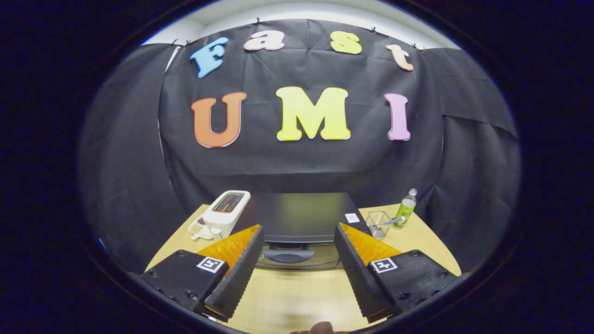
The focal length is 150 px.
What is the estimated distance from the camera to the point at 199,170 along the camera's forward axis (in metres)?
0.699

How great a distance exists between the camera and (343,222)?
0.316 metres

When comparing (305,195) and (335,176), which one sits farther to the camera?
(335,176)

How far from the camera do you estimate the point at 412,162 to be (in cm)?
71.2

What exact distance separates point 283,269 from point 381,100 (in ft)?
3.125

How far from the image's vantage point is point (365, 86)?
2.046ft

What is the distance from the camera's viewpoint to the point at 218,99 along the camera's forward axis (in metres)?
0.621

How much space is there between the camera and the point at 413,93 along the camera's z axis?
0.568 m

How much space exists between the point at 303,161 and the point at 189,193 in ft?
2.449

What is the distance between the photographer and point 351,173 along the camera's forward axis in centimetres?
73.2

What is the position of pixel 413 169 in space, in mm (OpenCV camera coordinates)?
(686, -3, 721)

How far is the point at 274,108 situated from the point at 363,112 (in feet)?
1.460

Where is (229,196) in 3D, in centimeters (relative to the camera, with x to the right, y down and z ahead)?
(-25.5, 11.0, 48.0)

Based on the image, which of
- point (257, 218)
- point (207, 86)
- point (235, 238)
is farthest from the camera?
point (207, 86)

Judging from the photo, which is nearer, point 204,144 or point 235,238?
point 235,238

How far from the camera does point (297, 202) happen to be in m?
0.400

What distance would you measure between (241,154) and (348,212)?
1.899 feet

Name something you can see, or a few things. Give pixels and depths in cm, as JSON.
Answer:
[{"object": "shut toaster oven", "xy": [297, 222], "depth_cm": 31.9}]
